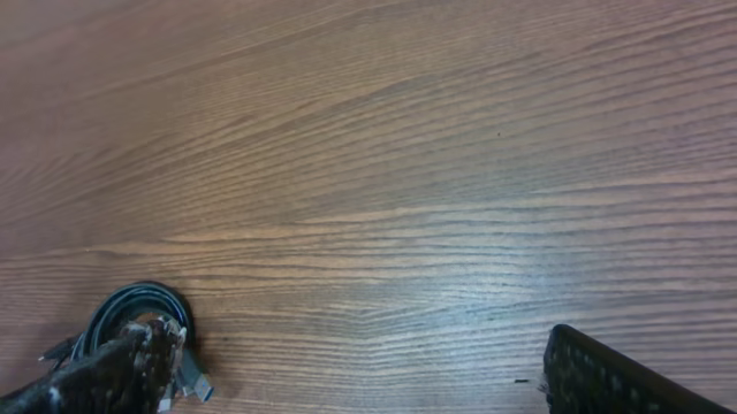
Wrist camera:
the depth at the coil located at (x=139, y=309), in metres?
0.308 metres
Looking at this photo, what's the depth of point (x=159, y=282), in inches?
12.8 inches
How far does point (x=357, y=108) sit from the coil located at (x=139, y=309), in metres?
0.251 metres
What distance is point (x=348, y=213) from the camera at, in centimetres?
29.4 centimetres
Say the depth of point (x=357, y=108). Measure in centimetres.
33.2 centimetres
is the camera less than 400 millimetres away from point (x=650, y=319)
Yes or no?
yes
